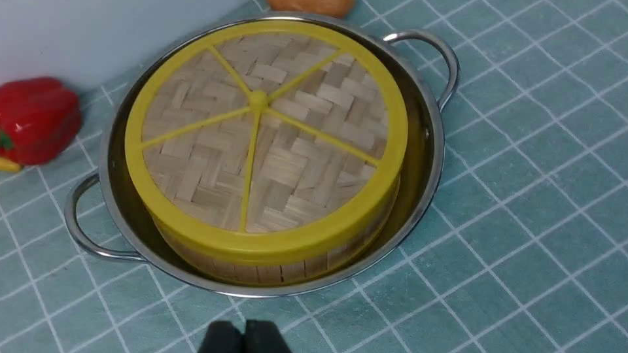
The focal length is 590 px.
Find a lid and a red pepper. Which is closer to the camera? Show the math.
Lid: at (266, 129), depth ≈ 43.2 cm
Red pepper: at (27, 110), depth ≈ 53.0 cm
Depths: 43.2 < 53.0
Closer: lid
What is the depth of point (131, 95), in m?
0.507
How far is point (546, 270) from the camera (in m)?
0.461
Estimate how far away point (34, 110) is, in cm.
53.2
